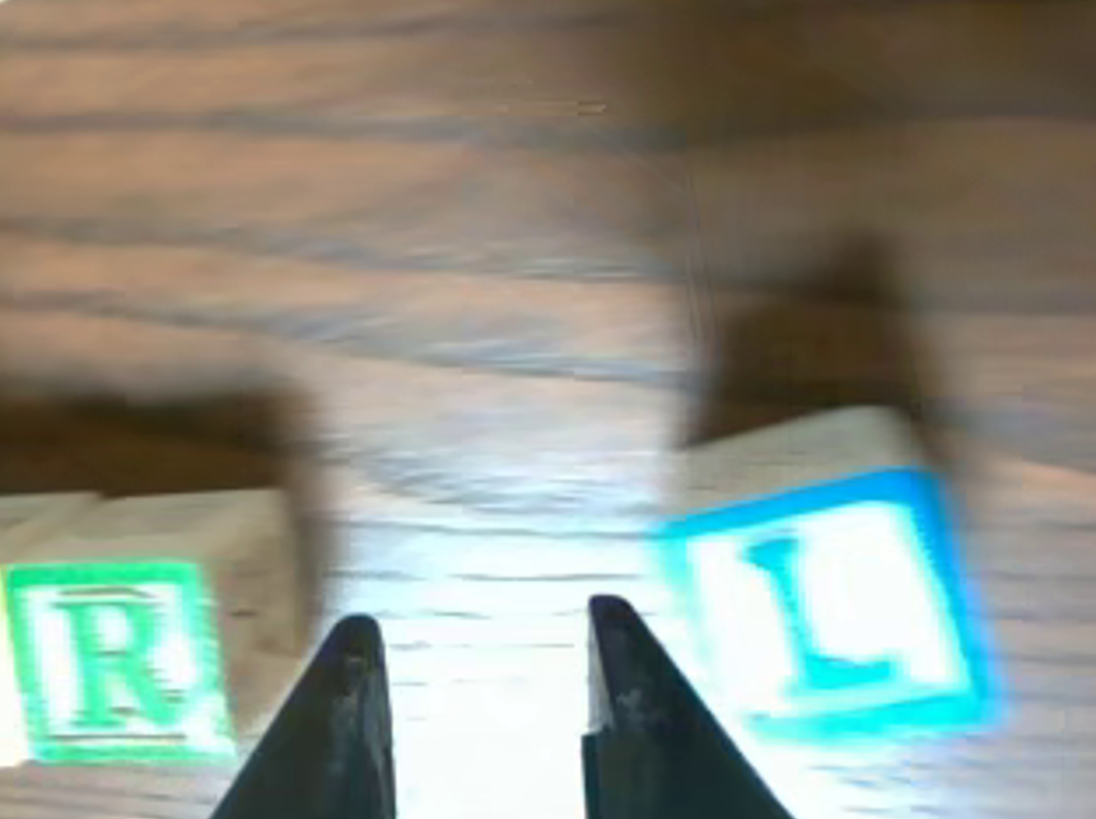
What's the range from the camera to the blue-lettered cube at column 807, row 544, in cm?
12.6 centimetres
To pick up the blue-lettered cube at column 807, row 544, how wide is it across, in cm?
2.9 centimetres
